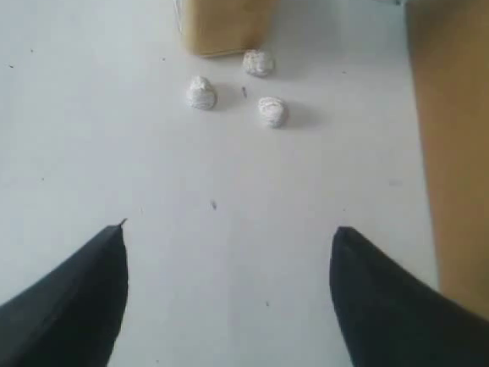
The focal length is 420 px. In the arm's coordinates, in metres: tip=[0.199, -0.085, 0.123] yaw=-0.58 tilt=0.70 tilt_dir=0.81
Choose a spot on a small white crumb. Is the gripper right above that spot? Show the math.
Small white crumb: at (257, 63)
Going straight down, the gripper lands at: (198, 269)
Gap right in the picture ≈ 0.033 m
Gap up in the picture ≈ 0.122 m
Picture right, in the arm's axes = (cos(yaw), sin(yaw)) = (cos(-0.58), sin(-0.58)) = (0.836, -0.548)
Picture up, in the arm's axes = (-sin(yaw), cos(yaw)) = (0.548, 0.836)
Move = gap right * picture right + gap up * picture up = 0.033 * (0.836, -0.548) + 0.122 * (0.548, 0.836) = (0.094, 0.084) m
Goal = tip + move = (0.199, -0.085) + (0.094, 0.084) = (0.293, -0.001) m
Length of the move = sqrt(0.094^2 + 0.084^2) = 0.126 m
Lined up (within 0.02 m)? 0.126 >= 0.02, so no
